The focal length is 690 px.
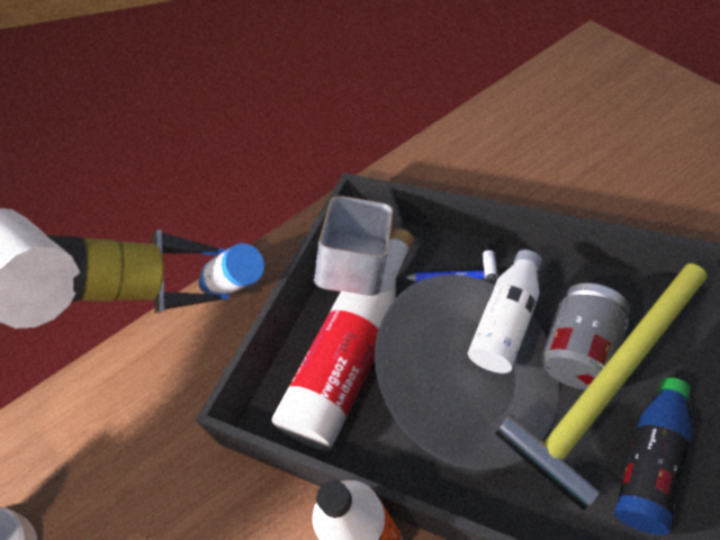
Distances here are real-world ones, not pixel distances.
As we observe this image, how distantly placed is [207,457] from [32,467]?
248 millimetres

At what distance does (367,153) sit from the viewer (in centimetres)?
240.2

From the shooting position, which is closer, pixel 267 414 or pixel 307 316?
pixel 267 414

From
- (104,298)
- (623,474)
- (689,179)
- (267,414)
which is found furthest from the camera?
(689,179)

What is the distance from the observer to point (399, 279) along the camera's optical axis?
0.943 meters

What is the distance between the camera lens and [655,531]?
67.5 cm

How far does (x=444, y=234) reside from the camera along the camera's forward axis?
0.970 meters

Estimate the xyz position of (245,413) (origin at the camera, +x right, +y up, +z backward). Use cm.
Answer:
(-14.5, -18.2, -87.6)

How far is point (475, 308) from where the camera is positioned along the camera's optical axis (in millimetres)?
820

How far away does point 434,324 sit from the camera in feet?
2.622

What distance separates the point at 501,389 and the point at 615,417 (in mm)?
127

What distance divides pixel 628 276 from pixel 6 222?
733 millimetres

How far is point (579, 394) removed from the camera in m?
0.789

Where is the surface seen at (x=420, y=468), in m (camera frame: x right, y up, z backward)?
(0.068, -0.224, -0.782)

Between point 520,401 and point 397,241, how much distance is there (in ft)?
0.861

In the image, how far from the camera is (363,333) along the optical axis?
82.7 centimetres

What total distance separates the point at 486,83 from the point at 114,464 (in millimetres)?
1984

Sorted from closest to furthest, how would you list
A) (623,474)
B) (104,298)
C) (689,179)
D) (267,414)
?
(623,474) < (104,298) < (267,414) < (689,179)

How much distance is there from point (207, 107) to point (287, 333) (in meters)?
2.055

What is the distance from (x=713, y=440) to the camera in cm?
72.6

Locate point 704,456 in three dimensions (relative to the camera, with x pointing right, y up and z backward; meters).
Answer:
(0.358, -0.193, -0.718)

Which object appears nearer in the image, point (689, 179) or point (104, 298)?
point (104, 298)

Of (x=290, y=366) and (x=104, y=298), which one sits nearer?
(x=104, y=298)
